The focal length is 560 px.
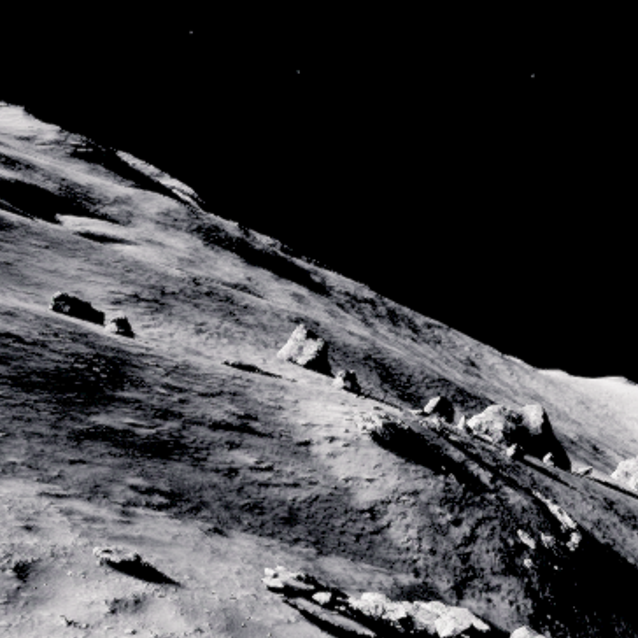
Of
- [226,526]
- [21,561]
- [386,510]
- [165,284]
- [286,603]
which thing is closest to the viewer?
[21,561]

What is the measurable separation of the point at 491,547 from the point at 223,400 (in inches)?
489

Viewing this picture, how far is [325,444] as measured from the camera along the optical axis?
77.4 ft

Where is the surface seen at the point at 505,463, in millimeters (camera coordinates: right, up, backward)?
(15167, -11907, -42567)

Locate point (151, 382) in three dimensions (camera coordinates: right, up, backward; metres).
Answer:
(-5.82, -2.52, -21.28)

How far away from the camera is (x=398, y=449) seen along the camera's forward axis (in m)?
27.0

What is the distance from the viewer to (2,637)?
467cm

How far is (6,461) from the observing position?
10494 millimetres

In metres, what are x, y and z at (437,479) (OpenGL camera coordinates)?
(5.59, -7.66, -25.06)

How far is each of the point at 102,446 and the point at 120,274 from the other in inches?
2718

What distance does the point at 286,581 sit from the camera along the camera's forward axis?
23.9ft

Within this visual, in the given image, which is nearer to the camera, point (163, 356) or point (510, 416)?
point (163, 356)

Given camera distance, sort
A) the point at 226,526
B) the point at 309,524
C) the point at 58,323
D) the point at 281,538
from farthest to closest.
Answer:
1. the point at 58,323
2. the point at 309,524
3. the point at 281,538
4. the point at 226,526

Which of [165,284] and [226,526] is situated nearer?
[226,526]

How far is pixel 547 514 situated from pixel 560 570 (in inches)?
315

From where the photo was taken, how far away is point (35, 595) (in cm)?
550

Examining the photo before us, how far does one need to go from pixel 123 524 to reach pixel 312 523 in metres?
7.18

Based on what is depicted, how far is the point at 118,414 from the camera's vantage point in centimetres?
1656

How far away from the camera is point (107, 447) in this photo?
13451 mm

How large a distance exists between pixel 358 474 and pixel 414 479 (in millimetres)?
3376

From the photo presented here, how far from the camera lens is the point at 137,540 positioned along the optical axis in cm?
819

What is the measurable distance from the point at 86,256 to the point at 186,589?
78798mm

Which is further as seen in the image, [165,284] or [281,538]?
[165,284]
